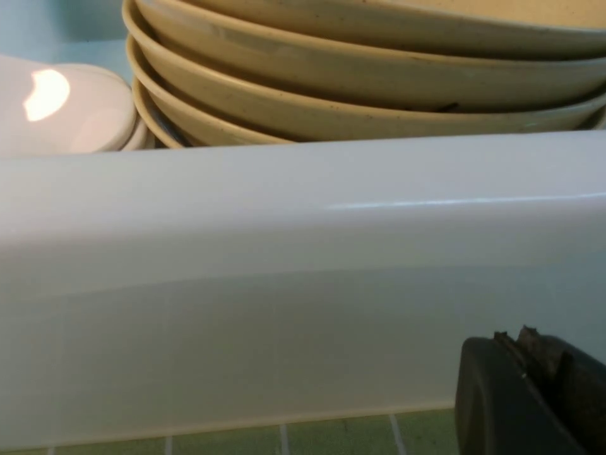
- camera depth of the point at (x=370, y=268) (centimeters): 16
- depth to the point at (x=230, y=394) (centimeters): 21
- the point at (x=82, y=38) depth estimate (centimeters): 59
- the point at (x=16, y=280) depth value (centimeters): 14
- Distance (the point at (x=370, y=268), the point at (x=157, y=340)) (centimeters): 7
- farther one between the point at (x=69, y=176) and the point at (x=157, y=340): point at (x=157, y=340)
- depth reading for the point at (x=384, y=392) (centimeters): 23
